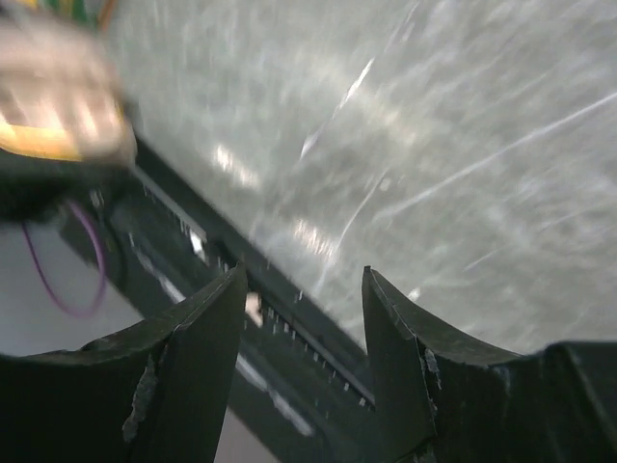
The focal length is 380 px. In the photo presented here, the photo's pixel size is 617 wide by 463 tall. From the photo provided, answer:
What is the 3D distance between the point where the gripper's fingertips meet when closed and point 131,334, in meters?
0.076

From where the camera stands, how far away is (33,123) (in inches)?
5.99

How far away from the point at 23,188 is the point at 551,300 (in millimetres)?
371

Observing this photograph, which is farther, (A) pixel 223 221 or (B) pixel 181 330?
(A) pixel 223 221

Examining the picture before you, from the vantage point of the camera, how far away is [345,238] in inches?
14.56

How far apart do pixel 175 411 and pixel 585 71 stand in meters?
0.378

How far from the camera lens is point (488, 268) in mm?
333

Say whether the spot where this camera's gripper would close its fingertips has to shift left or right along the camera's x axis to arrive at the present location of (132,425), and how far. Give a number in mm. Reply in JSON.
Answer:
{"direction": "left", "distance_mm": 26}

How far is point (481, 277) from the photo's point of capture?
33.5cm

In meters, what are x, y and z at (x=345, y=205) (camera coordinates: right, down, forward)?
(0.029, -0.023, 0.369)

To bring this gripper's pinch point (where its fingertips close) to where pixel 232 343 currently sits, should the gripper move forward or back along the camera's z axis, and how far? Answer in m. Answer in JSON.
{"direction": "back", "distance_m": 0.020}

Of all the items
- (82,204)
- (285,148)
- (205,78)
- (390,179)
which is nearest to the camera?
(390,179)

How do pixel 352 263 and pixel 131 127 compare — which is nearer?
pixel 131 127

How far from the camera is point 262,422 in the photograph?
0.397 meters

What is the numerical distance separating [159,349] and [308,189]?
0.314 meters

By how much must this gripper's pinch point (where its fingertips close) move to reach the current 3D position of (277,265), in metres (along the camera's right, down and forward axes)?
(-0.034, 0.019, 0.243)

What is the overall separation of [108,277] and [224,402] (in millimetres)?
398

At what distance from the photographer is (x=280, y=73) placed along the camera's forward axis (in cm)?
38.5

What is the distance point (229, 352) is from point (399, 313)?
0.202ft

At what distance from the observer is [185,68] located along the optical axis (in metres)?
0.418

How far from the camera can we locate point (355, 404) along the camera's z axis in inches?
14.56

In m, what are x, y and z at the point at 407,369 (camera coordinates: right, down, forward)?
(0.018, 0.028, 0.076)

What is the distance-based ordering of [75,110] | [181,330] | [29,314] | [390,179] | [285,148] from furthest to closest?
[29,314]
[285,148]
[390,179]
[75,110]
[181,330]

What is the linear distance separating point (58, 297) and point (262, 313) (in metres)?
0.284

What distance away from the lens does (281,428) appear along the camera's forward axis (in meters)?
0.391

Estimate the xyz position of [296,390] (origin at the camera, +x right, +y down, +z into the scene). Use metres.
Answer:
(-0.020, 0.164, 0.386)

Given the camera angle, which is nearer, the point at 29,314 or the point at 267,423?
the point at 267,423
